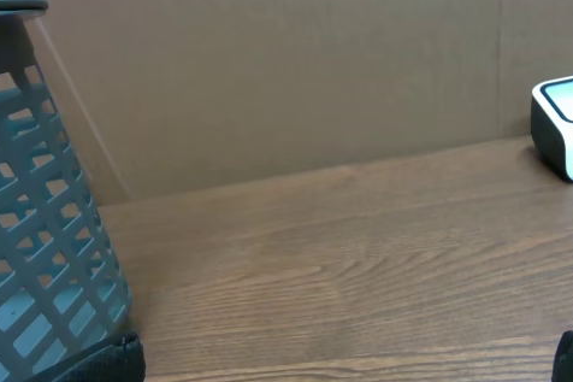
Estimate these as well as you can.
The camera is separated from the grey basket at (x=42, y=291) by 0.26 m.
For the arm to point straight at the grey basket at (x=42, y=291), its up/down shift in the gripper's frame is 0.09 m down.
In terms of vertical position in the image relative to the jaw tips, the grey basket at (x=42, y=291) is further up.
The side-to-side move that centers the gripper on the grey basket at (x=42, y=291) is 0.20 m left.
